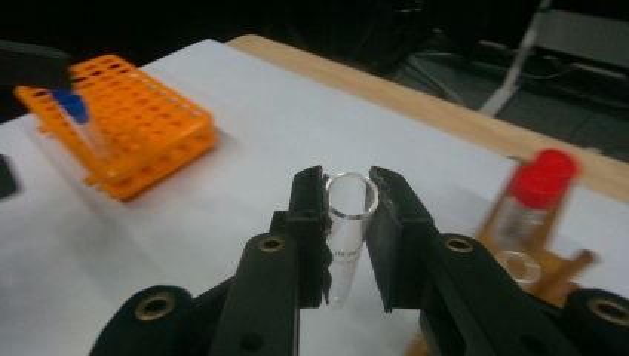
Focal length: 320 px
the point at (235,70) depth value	20.1 inches
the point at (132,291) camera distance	10.1 inches
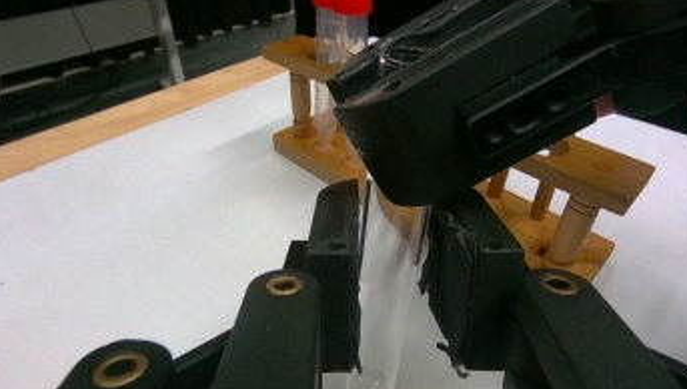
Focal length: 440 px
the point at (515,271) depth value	2.8 inches
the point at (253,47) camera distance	86.6 inches
